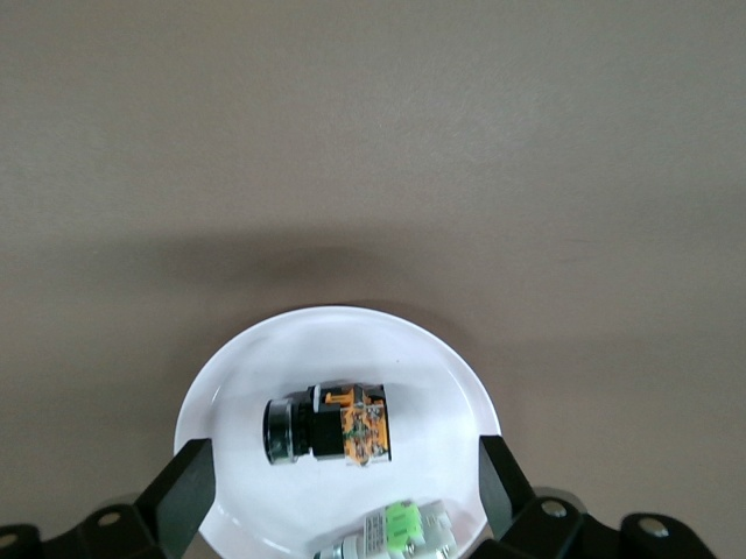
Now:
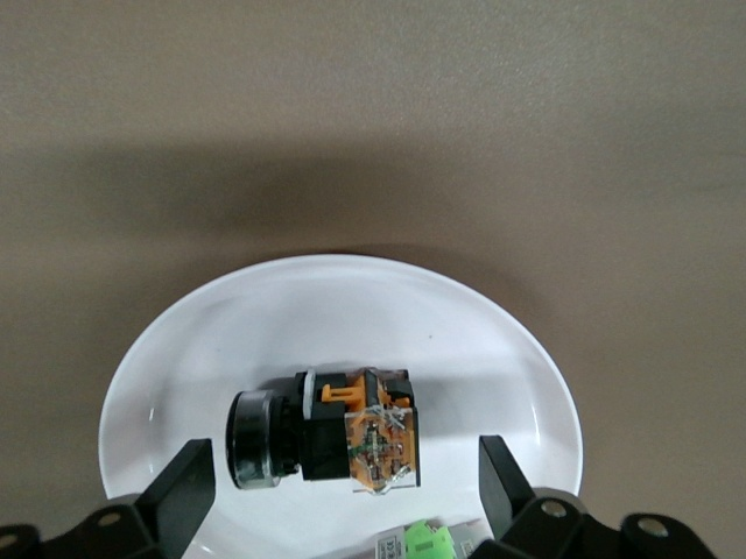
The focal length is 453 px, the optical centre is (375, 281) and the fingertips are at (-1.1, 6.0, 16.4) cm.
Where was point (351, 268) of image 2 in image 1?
[344, 315]
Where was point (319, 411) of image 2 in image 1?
[324, 408]
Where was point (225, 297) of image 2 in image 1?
[261, 336]
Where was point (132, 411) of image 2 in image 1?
[197, 415]
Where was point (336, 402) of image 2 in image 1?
[334, 403]
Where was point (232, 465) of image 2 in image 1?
[268, 446]
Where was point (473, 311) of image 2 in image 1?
[426, 344]
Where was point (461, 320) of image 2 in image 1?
[417, 350]
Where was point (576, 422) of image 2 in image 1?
[493, 415]
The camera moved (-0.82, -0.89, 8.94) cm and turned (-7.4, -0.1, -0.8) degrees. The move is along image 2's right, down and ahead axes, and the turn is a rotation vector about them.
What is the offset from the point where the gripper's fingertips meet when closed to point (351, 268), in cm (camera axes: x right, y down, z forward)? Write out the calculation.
Same point in image 1: (344, 315)
Lens distortion: small
Without the rotation = (344, 315) rotated by (7.4, 0.1, 0.8) degrees = (345, 256)
Disparity in y = 256 − 268 = -12 px
Pixels from centre = 256 − 281 = -25 px
Depth = (focal length × move down − pixels from centre × move ahead) ÷ disparity = (453 × (-0.89) − (-25) × 8.94) ÷ (-12) = (-403.17 − (-223.5)) ÷ (-12) = -179.67 ÷ (-12) = 15.0 cm
Right of the camera = (x − centre x) × depth ÷ focal length = (351 − 375) × 15.0 ÷ 453 = -0.8 cm
Down from the camera = (y − centre y) × depth ÷ focal length = (268 − 281) × 15.0 ÷ 453 = -0.4 cm
From the fingertips = (right, down, depth) − fingertips = (-0.8, -0.4, 15.0) − (-1.1, 6.0, 16.4) = (0.3, -6.4, -1.4) cm
Would closing now pinch that exact spot? no
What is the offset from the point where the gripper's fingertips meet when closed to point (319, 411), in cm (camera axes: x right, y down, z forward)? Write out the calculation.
Same point in image 1: (324, 408)
Lens distortion: small
Without the rotation = (324, 408) rotated by (7.4, 0.1, 0.8) degrees = (325, 346)
Disparity in y = 346 − 411 = -65 px
Pixels from centre = 346 − 281 = 65 px
Depth = (focal length × move down − pixels from centre × move ahead) ÷ disparity = (453 × (-0.89) − 65 × 8.94) ÷ (-65) = (-403.17 − 581.1) ÷ (-65) = -984.27 ÷ (-65) = 15.1 cm
Right of the camera = (x − centre x) × depth ÷ focal length = (319 − 375) × 15.1 ÷ 453 = -1.9 cm
Down from the camera = (y − centre y) × depth ÷ focal length = (411 − 281) × 15.1 ÷ 453 = 4.3 cm
From the fingertips = (right, down, depth) − fingertips = (-1.9, 4.3, 15.1) − (-1.1, 6.0, 16.4) = (-0.8, -1.7, -1.3) cm
Would closing now pinch that exact spot? maybe
